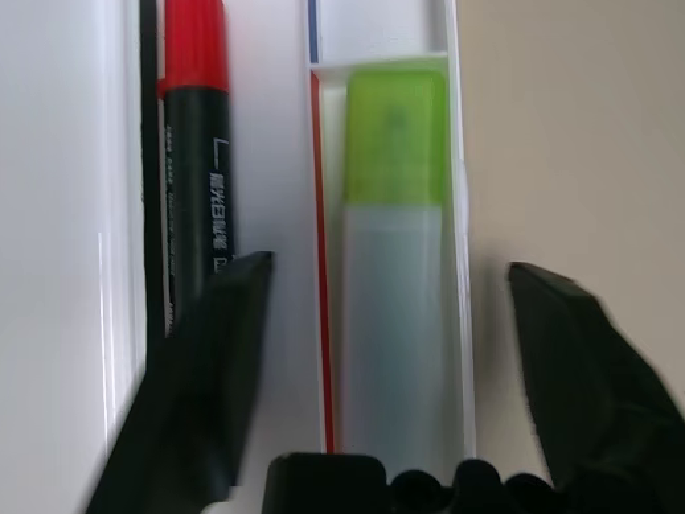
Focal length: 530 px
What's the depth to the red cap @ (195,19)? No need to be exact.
About 14 centimetres
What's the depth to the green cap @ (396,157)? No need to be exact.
About 14 centimetres
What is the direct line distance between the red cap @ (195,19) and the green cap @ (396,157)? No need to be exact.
About 7 centimetres
